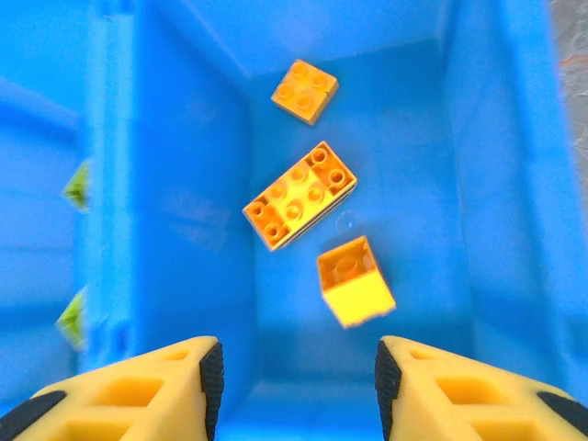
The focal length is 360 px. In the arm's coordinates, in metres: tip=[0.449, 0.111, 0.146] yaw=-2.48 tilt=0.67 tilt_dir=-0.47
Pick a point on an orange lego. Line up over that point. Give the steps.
Orange lego: pixel (307, 87)
Where the gripper would land: (360, 311)
Gap right in the image ≈ -0.031 m
Gap up in the image ≈ 0.136 m
Image right, in the arm's axes = (cos(yaw), sin(yaw)) = (cos(-2.48), sin(-2.48)) = (-0.789, -0.614)
Image up, in the arm's axes = (-sin(yaw), cos(yaw)) = (0.614, -0.789)
Move = gap right * image right + gap up * image up = -0.031 * (-0.789, -0.614) + 0.136 * (0.614, -0.789) = (0.108, -0.088) m
Target = tip + move = (0.449, 0.111) + (0.108, -0.088) = (0.557, 0.023) m
Distance to move = sqrt(0.108^2 + (-0.088)^2) = 0.139 m
Lined up before moving (within 0.02 m)? 0.139 >= 0.02, so no
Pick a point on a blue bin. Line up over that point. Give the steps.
Blue bin: pixel (444, 119)
Where the gripper would land: (360, 311)
Gap right in the image ≈ 0.049 m
Gap up in the image ≈ 0.109 m
Image right, in the arm's axes = (cos(yaw), sin(yaw)) = (cos(-2.48), sin(-2.48)) = (-0.789, -0.614)
Image up, in the arm's axes = (-sin(yaw), cos(yaw)) = (0.614, -0.789)
Move = gap right * image right + gap up * image up = 0.049 * (-0.789, -0.614) + 0.109 * (0.614, -0.789) = (0.028, -0.116) m
Target = tip + move = (0.449, 0.111) + (0.028, -0.116) = (0.477, -0.005) m
Distance to move = sqrt(0.028^2 + (-0.116)^2) = 0.119 m
Lined up before moving (within 0.02 m)? 0.119 >= 0.02, so no
